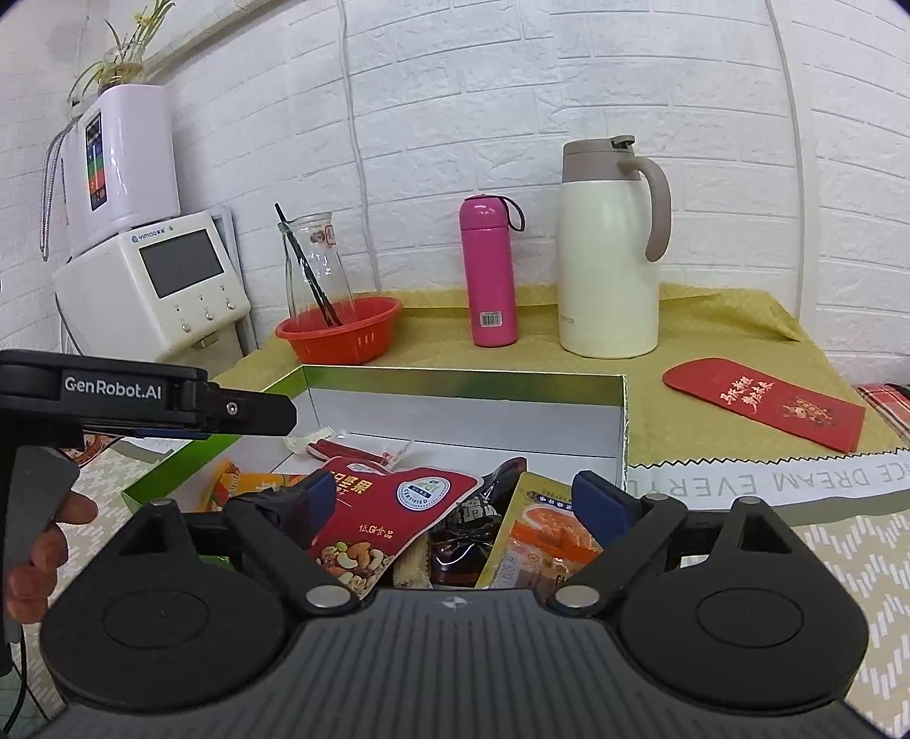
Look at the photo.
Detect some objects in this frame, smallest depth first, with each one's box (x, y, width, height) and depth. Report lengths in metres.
- orange snack packet: [475, 472, 126, 127]; 0.202 m
- red nut snack bag: [309, 457, 173, 141]; 0.208 m
- dark brown snack packet: [430, 458, 97, 130]; 0.213 m
- orange snack packet: [200, 460, 106, 52]; 0.270 m
- green and white box: [124, 366, 503, 145]; 0.325 m
- red envelope: [663, 358, 203, 94]; 0.365 m
- white thermal jug: [556, 136, 115, 222]; 0.423 m
- pink bottle: [459, 194, 66, 153]; 0.512 m
- red plastic basket: [275, 296, 127, 69]; 0.540 m
- glass carafe: [279, 212, 77, 119]; 0.562 m
- white water dispenser: [52, 211, 203, 165]; 0.576 m

